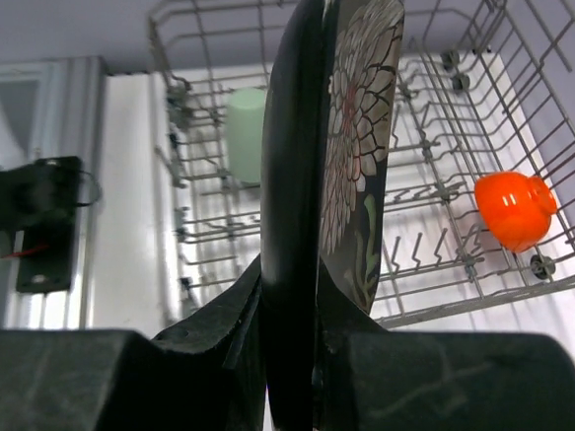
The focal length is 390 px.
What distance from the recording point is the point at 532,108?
553mm

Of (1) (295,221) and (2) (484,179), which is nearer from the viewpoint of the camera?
(1) (295,221)

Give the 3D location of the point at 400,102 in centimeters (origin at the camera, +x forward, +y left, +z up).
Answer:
(62.2, -18.5, 18.5)

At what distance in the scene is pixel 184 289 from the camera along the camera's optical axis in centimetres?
50.9

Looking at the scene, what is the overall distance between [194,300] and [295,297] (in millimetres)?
443

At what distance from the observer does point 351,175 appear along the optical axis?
0.585 feet

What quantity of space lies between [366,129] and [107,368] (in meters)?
0.165

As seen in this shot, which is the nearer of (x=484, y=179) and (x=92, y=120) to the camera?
(x=484, y=179)

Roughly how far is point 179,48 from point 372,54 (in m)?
0.527

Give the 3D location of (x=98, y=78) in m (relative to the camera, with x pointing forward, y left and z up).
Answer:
(0.649, 0.314, 0.227)

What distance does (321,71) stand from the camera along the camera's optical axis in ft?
0.255

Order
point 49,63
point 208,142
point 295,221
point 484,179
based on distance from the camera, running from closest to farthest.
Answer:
point 295,221
point 484,179
point 208,142
point 49,63

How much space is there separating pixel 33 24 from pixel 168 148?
0.274m

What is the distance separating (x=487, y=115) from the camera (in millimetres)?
610

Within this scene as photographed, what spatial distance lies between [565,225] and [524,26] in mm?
291

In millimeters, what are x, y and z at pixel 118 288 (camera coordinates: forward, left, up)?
(526, 225, -97)

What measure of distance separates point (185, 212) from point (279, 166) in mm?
496

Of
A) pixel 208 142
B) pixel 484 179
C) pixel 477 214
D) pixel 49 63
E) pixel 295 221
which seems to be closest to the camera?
pixel 295 221

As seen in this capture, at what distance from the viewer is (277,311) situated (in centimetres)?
9.1

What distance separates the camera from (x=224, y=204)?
22.01 inches

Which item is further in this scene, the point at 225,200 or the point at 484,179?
the point at 225,200

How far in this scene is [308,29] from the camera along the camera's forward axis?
78 mm

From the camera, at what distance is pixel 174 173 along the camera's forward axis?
0.502 m
